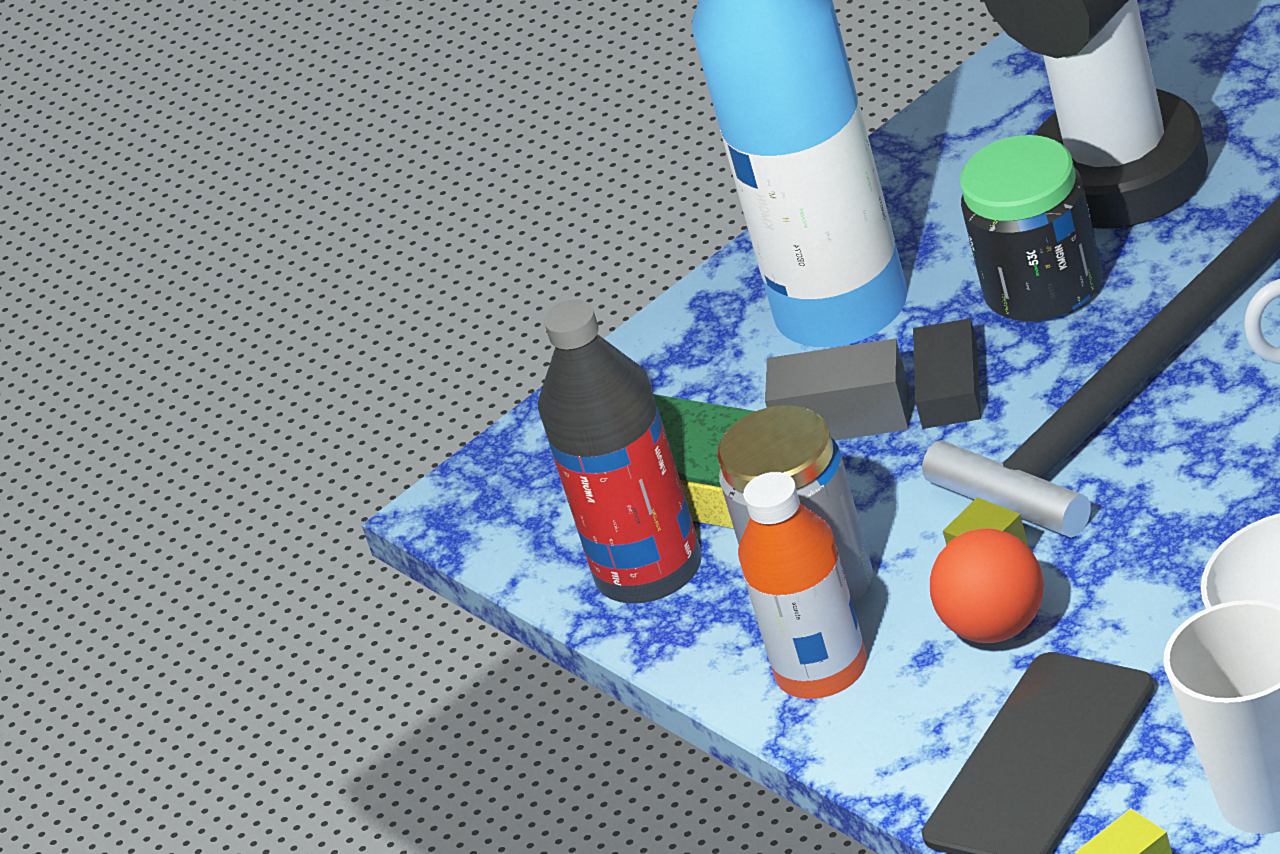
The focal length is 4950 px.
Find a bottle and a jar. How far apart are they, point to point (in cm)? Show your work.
Bottle: pixel (799, 592), depth: about 285.0 cm
Jar: pixel (1029, 229), depth: about 306.7 cm
Offset in the image plane: about 26.4 cm
Depth offset = 306.7 - 285.0 = 21.7 cm
Total distance = sqrt(offset in the image plane^2 + depth offset^2) = sqrt(26.4^2 + 21.7^2) = 34.2 cm
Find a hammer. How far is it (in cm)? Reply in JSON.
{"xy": [1101, 395], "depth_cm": 301.7}
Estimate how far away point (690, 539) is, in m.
3.003
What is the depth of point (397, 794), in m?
4.005
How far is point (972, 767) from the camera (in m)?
2.816
